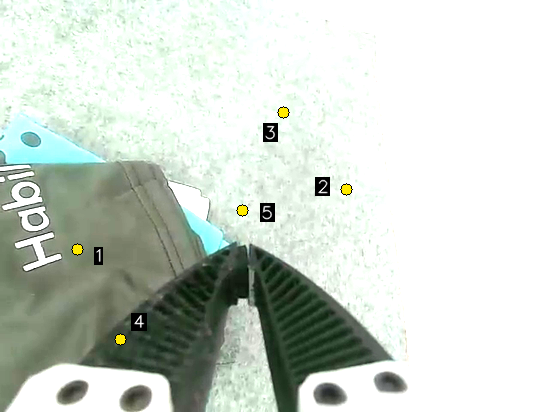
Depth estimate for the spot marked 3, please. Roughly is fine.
around 41 cm
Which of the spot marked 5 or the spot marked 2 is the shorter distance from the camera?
the spot marked 5
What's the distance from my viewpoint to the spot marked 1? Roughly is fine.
around 24 cm
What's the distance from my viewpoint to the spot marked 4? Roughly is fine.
around 9 cm
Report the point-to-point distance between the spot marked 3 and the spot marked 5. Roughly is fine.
around 12 cm
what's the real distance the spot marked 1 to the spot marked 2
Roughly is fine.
around 27 cm
